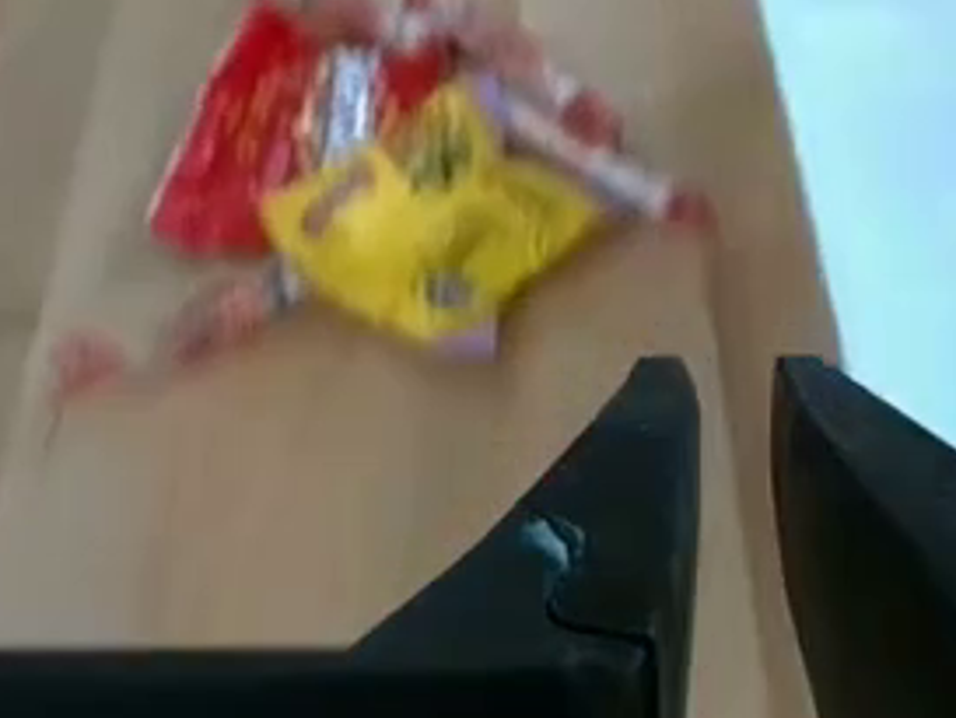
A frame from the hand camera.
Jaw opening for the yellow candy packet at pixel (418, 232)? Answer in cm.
The physical width of the yellow candy packet at pixel (418, 232) comes out to 5.8cm.
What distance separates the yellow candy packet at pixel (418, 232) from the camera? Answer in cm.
In this image, the depth of the yellow candy packet at pixel (418, 232) is roughly 27.5cm.
